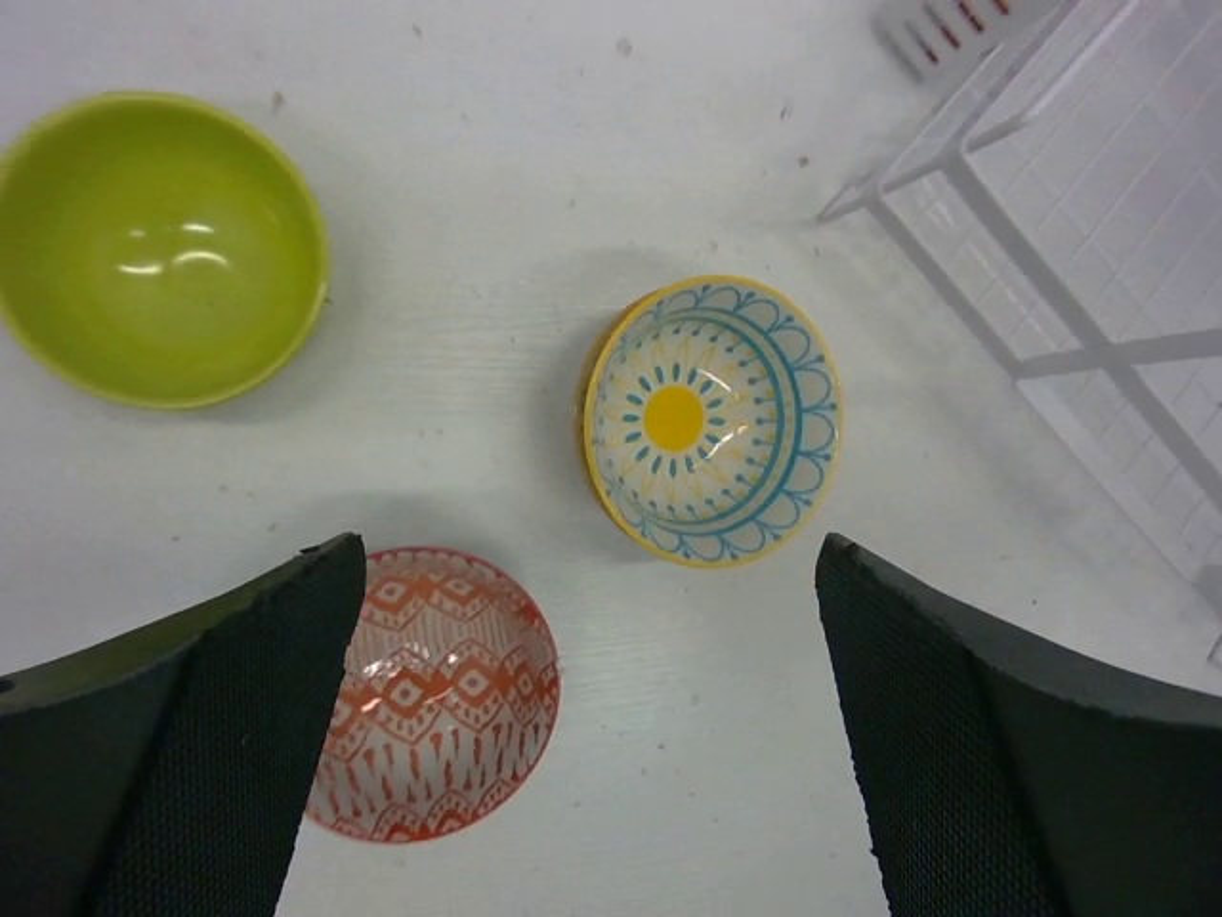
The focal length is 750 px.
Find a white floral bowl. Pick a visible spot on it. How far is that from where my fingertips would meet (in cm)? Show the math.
Where the fingertips would meet: at (582, 588), depth ≈ 14.8 cm
White floral bowl: at (711, 421), depth ≈ 35.8 cm
Ahead = object depth − fingertip depth = 35.8 − 14.8 = 21.0 cm
Right of the fingertips ≈ 5.0 cm
Down from the fingertips ≈ -4.5 cm
Distance = √(ahead² + right² + down²) = √(21.0² + 5.0² + (-4.5)²) = 22.1 cm
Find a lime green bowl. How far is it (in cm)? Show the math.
Location: (163, 237)
Opposite edges: (164, 94), (164, 407)
Size in the image = 407 − 94 = 313 px
Actual size ≈ 11.0 cm
Depth = focal length × actual size ÷ size in the image = 750 × 11.0 ÷ 313 = 26.4 cm
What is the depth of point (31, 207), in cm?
25.8
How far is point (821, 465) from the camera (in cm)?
33.5
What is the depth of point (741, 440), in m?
0.361
